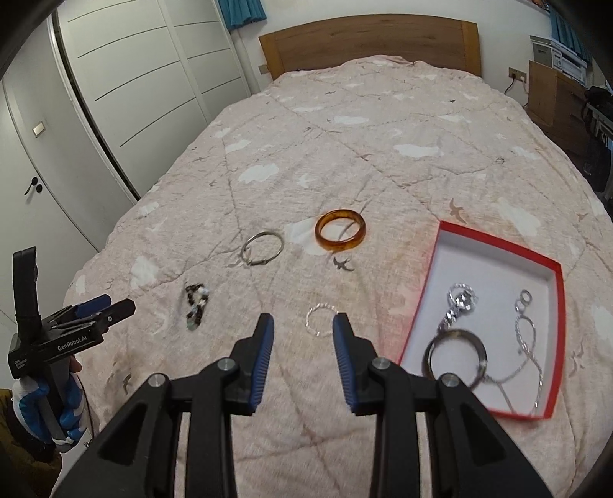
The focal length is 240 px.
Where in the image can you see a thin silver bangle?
[263,248]

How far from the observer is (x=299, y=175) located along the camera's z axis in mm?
459

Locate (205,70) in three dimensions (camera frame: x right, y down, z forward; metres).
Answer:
(-0.663, -1.271, 1.111)

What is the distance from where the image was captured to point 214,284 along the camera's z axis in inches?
13.18

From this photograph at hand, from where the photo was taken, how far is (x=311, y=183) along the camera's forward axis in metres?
0.429

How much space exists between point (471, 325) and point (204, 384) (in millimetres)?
269

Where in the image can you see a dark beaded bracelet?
[196,301]

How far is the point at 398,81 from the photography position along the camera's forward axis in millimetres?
813

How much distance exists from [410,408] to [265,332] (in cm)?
6.7

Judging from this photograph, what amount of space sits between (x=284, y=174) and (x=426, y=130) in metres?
0.410

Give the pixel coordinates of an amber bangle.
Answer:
(340, 230)

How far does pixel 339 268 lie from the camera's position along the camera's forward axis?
298mm

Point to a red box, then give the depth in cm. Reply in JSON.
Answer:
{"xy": [497, 242], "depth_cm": 22.6}

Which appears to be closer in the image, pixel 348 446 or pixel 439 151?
pixel 348 446

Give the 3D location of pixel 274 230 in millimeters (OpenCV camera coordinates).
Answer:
(-46, -45, 375)

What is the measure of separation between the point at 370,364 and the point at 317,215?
12.35 inches

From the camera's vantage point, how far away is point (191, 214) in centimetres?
46.8

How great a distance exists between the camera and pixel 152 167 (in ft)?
3.238

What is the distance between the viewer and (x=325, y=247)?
0.325 m

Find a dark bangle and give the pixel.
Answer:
(454, 358)

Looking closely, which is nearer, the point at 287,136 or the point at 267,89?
the point at 287,136

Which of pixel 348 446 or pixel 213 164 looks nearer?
pixel 348 446

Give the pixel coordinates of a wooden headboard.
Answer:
[368,42]
